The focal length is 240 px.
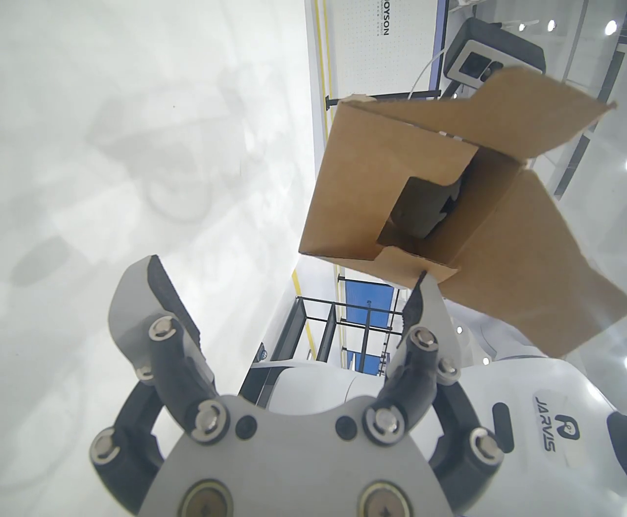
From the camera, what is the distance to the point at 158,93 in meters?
0.183

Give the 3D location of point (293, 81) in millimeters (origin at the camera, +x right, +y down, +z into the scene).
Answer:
(-11, -335, 422)

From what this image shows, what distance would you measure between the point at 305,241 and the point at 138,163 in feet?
0.485

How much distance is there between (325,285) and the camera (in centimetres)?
350.6

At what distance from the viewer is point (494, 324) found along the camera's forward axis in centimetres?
49.9

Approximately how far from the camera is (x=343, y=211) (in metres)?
0.123

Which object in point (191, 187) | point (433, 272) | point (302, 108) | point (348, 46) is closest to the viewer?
point (433, 272)

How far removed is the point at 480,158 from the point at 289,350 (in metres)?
2.217

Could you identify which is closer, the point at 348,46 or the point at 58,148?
the point at 58,148

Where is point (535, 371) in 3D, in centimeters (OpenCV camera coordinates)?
(38.1, 17.6, 34.9)

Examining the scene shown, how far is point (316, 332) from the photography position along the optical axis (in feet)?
10.113

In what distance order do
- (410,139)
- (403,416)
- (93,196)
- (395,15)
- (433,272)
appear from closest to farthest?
(403,416)
(410,139)
(433,272)
(93,196)
(395,15)

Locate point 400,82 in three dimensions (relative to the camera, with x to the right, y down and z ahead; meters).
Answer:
(1.004, -1.792, 2.245)

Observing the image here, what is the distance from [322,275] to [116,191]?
3189 millimetres

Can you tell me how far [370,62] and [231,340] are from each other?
2.913 meters

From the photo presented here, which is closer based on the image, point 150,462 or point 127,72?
point 150,462

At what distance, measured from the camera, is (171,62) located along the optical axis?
0.188m

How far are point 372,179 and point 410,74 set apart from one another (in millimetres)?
2923

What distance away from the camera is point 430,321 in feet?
0.304

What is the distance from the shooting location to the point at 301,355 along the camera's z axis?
2.663 meters

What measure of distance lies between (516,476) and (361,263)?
0.396m

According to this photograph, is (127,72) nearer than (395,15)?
Yes

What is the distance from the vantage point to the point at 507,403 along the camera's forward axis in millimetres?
331
